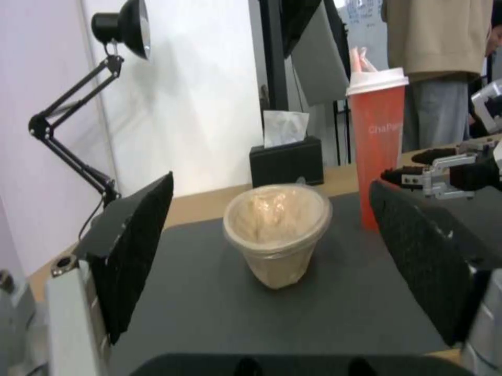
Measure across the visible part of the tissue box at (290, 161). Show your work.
True size ~ 19.1 cm
Edges: (250, 165), (322, 159)
Size in the image = sqrt((322 - 250)**2 + (165 - 159)**2) = 72 px
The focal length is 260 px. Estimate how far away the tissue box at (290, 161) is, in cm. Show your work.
Depth = focal length * true size / size in the image = 260 * 19.1 / 72 = 69.0 cm
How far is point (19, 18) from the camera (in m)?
0.804
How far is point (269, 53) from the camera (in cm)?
97.3
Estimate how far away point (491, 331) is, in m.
0.071
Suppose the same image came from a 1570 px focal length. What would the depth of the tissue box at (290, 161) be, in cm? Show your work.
Depth = focal length * true size / size in the image = 1570 * 19.1 / 72 = 416.5 cm
